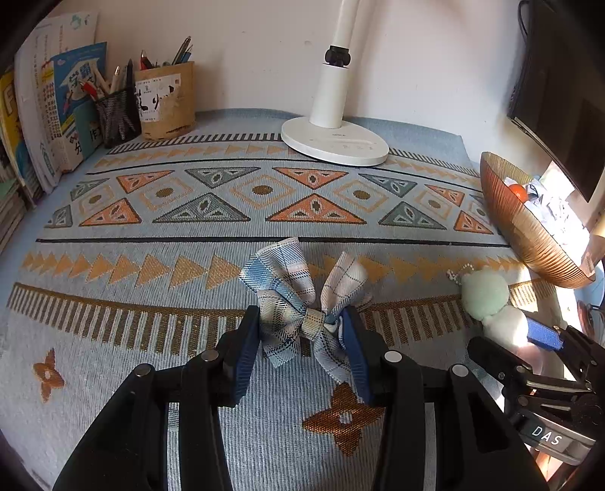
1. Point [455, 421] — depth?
The depth is 4.3 cm.
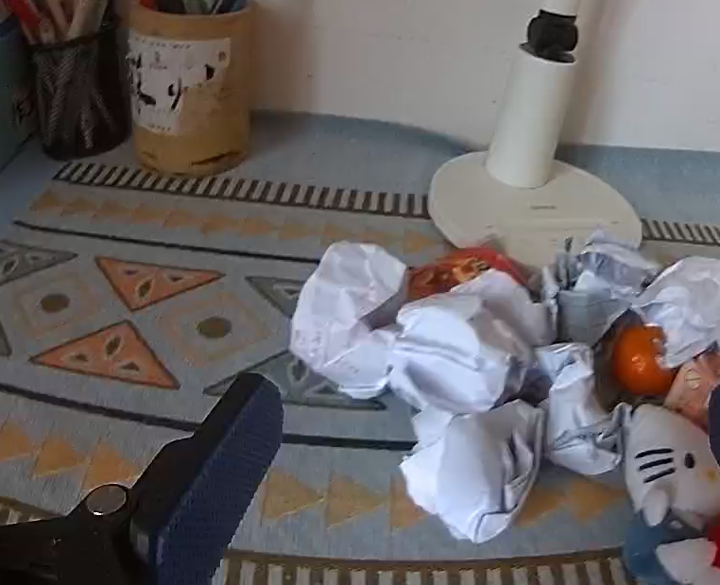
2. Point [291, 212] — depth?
The depth is 38.8 cm.
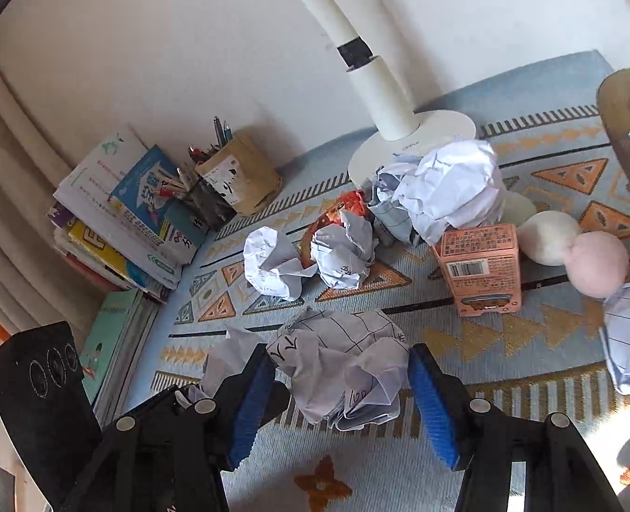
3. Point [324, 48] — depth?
The depth is 30.5 cm.
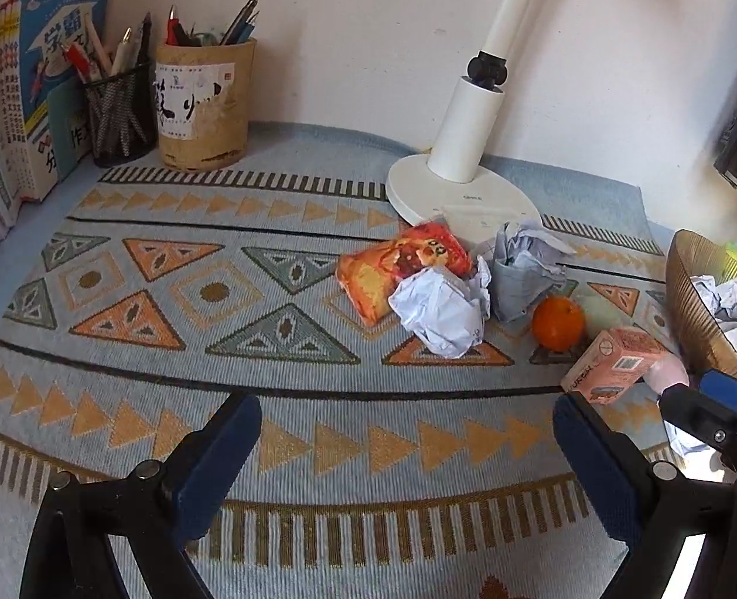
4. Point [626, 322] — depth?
The depth is 26.4 cm.
